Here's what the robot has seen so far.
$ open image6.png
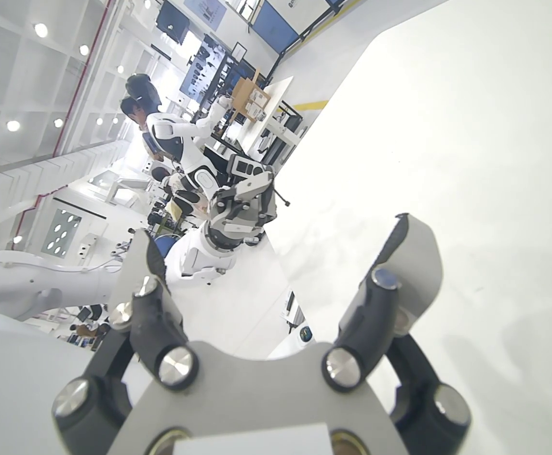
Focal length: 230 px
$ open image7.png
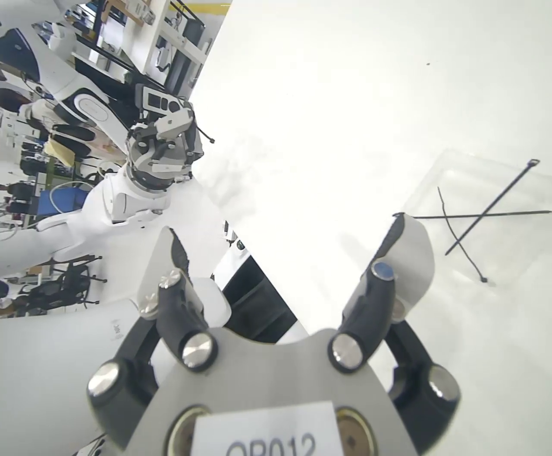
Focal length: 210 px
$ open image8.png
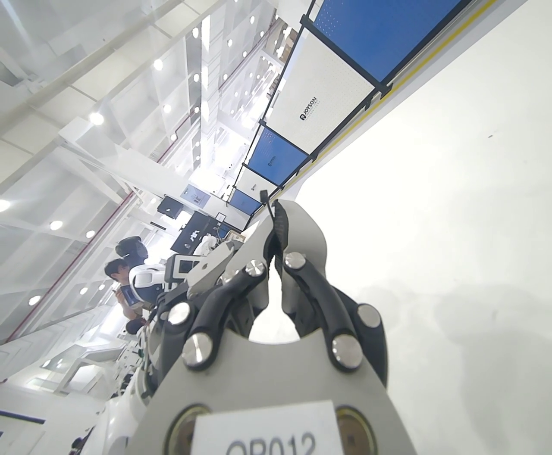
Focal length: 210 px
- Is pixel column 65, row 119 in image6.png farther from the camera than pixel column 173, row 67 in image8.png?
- no
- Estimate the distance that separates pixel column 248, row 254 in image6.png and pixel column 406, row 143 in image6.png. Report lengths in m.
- 2.09 meters
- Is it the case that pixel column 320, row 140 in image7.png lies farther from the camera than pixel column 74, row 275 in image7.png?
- no
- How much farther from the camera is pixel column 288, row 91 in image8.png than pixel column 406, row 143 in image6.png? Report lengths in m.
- 2.12 meters
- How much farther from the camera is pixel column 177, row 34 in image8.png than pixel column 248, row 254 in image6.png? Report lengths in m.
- 2.30 meters
